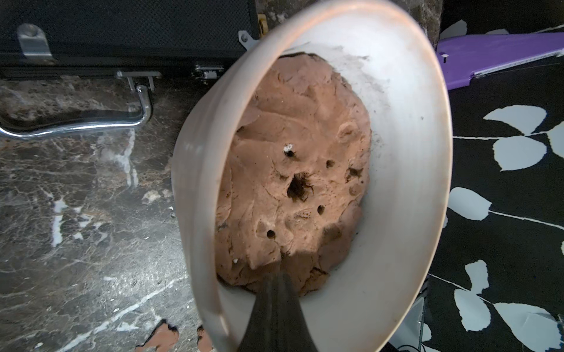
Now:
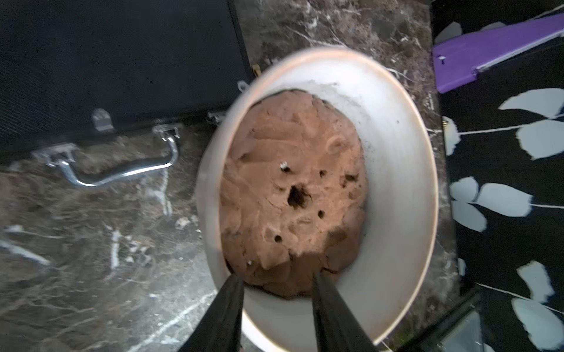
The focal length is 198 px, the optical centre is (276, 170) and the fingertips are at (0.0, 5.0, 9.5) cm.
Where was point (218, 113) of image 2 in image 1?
[208, 67]
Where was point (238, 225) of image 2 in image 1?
[227, 215]
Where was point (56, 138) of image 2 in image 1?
out of view
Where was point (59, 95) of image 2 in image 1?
out of view
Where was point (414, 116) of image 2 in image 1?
[444, 115]
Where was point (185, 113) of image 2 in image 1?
[164, 58]
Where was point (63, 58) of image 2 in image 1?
out of view
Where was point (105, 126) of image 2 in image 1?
[38, 51]
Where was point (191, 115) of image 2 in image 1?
[172, 63]
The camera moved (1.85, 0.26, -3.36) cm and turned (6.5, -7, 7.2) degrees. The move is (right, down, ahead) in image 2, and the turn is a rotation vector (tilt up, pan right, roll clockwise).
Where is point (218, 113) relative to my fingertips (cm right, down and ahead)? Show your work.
In image 1: (208, 67)
Lens distortion: small
With the camera's turn undone = (208, 67) rotated by (-6.5, 7, -7.2) degrees = (227, 104)
Parallax in x = 227 - 218 = 9 px, too small to triangulate
Depth: about 21.8 cm
Right of the camera: about -6.4 cm
Down from the camera: about -5.9 cm
Offset = (right, down, depth) - fingertips = (-6.4, -5.9, 21.8) - (0.0, 5.0, 9.5) = (-6.4, -10.9, 12.3) cm
Between the fingers? no
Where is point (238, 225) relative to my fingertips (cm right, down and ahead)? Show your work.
In image 1: (227, 215)
Lens distortion: small
With the camera's turn undone = (227, 215) rotated by (-6.5, 7, -7.2) degrees = (258, 243)
Parallax in x = 258 - 238 = 20 px
Pixels from centre = 258 - 276 = -18 px
Depth = (focal length * move right - pixels from centre * move ahead) / parallax = (198 * 1.85 - (-18) * (-3.36)) / 20 = (366.3 - 60.48) / 20 = 305.82 / 20 = 15.3 cm
Right of the camera: about -2.9 cm
Down from the camera: about 3.9 cm
Offset = (right, down, depth) - fingertips = (-2.9, 3.9, 15.3) - (0.0, 5.0, 9.5) = (-2.9, -1.1, 5.8) cm
Between the fingers? no
